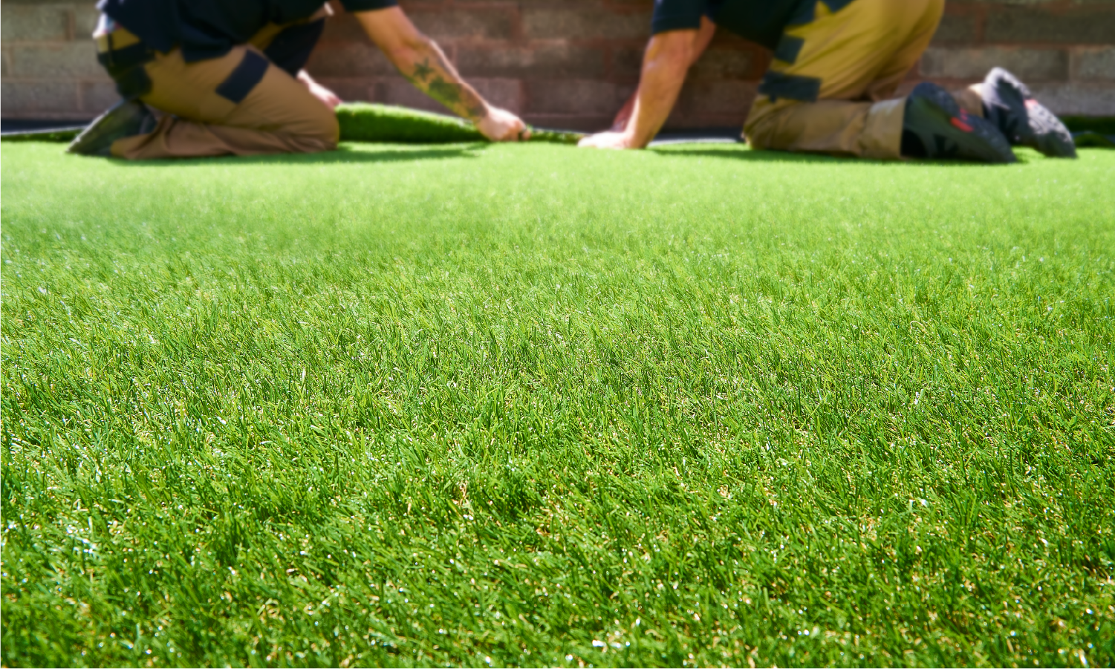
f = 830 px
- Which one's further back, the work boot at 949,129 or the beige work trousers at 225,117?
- the beige work trousers
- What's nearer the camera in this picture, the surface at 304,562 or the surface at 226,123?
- the surface at 304,562
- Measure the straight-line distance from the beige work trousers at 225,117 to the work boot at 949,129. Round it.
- 1.5 m
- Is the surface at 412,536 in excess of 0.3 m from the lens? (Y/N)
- Y
